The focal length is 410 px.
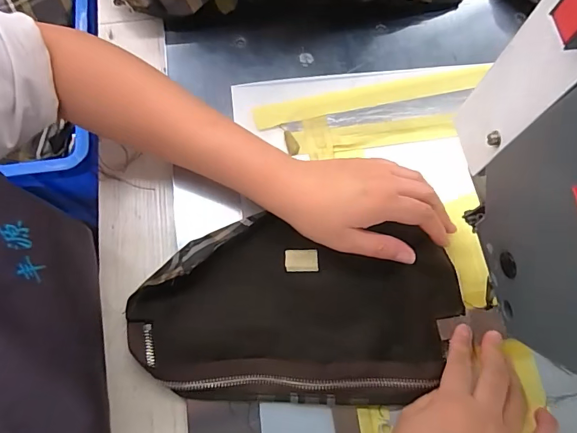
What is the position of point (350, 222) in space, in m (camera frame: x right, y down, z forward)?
(0.047, 0.005, 0.310)

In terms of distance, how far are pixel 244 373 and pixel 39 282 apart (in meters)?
0.158

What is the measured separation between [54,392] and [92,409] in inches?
1.22

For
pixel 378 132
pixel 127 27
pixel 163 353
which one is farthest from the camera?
pixel 127 27

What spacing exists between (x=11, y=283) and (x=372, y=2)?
433 mm

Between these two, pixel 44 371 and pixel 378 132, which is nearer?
pixel 44 371

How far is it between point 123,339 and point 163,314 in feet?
0.134

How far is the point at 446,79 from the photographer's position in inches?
16.11

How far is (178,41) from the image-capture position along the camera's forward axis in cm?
42.7

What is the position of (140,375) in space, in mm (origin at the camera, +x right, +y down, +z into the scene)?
(-119, 128, 331)

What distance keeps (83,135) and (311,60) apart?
0.333 metres

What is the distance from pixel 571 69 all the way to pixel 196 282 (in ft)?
0.943

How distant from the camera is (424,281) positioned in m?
0.342

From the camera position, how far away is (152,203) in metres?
0.377

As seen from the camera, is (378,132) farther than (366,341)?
Yes

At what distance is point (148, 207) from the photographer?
1.233 ft

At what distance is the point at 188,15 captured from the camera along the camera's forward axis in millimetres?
416

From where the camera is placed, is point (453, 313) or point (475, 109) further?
point (453, 313)

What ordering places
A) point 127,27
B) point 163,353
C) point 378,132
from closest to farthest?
point 163,353 → point 378,132 → point 127,27

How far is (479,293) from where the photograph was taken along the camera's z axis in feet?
1.134

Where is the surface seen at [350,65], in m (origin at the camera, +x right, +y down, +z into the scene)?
(0.063, -0.154, 0.419)

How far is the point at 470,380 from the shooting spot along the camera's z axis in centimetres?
28.2

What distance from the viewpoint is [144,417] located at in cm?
32.1
